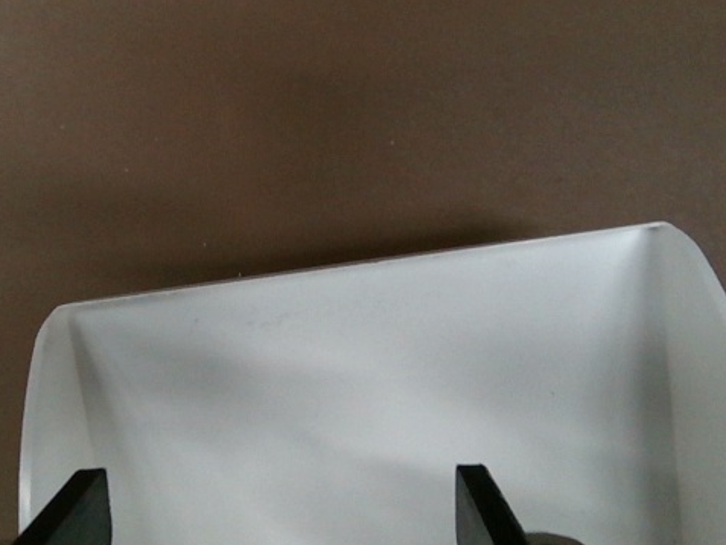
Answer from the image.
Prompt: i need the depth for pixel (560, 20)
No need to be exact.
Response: approximately 12 inches

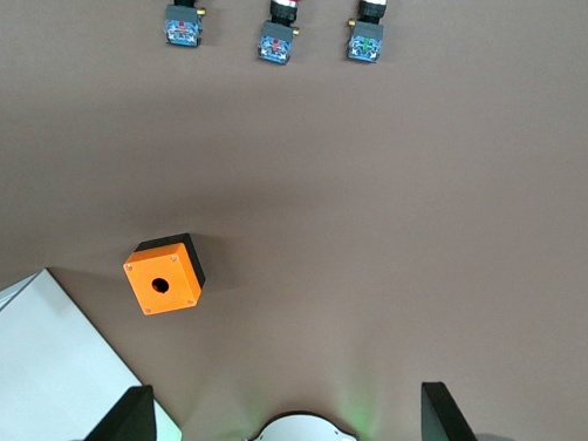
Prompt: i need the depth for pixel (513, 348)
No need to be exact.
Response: approximately 27 inches

